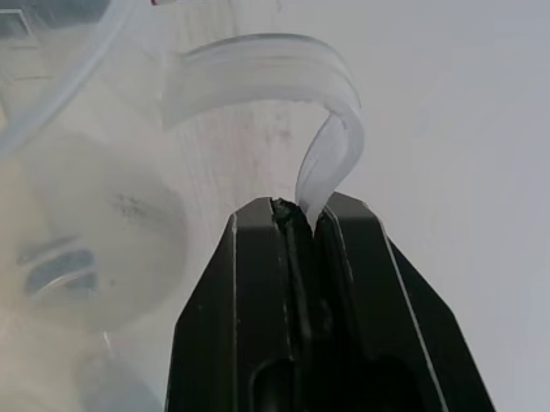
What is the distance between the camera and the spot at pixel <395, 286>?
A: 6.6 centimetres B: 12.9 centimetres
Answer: A: 6.6 centimetres
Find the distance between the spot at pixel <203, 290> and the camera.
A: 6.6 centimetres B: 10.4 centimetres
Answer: A: 6.6 centimetres
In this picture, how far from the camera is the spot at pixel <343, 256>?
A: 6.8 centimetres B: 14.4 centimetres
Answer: A: 6.8 centimetres
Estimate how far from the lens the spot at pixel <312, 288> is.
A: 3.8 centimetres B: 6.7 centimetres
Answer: B: 6.7 centimetres
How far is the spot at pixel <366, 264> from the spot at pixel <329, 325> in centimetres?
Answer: 1.0 centimetres.
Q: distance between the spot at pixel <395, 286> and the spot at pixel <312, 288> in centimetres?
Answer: 1.1 centimetres.
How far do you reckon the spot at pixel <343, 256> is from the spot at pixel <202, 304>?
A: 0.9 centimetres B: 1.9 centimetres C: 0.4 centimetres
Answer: B: 1.9 centimetres
